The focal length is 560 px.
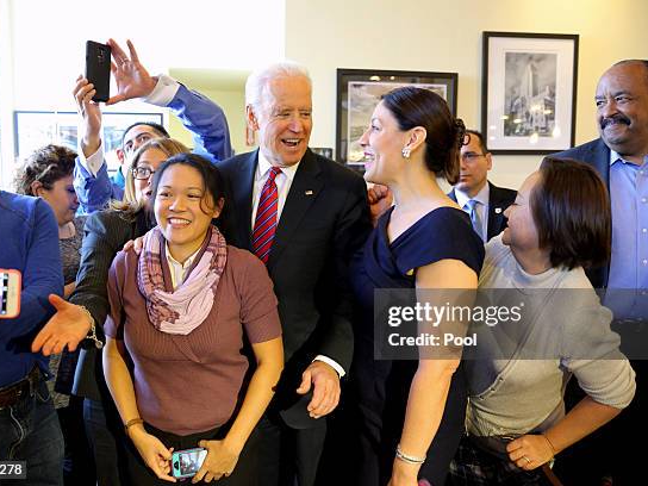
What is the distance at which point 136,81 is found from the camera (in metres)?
2.27

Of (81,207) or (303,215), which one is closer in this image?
(303,215)

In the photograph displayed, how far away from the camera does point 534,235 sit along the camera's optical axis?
1.48 m

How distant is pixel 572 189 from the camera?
4.72 feet

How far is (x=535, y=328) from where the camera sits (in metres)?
1.49

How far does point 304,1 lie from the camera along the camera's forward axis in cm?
409

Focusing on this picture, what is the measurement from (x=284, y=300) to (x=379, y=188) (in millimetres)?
593

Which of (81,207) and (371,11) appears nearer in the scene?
(81,207)

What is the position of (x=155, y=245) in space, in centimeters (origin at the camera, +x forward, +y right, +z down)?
(151, -46, 1)

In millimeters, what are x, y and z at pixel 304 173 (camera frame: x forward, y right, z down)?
(1804, -64, -224)

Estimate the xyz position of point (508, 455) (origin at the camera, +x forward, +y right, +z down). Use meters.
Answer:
(1.54, 0.50, 0.58)

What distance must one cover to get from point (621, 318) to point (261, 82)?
1603 mm

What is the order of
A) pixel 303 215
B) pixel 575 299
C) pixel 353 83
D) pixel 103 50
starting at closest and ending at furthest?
pixel 575 299, pixel 303 215, pixel 103 50, pixel 353 83

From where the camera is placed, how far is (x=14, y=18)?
14.2 ft

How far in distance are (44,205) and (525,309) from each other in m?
1.35

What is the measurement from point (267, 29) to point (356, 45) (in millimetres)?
938

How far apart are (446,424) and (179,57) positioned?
4.02m

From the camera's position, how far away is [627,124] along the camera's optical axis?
219cm

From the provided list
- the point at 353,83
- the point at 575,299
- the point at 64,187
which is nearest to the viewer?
the point at 575,299

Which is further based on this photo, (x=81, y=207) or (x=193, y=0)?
(x=193, y=0)

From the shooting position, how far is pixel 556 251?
1453mm

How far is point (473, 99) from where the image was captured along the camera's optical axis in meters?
4.33

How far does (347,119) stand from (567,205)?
2900mm
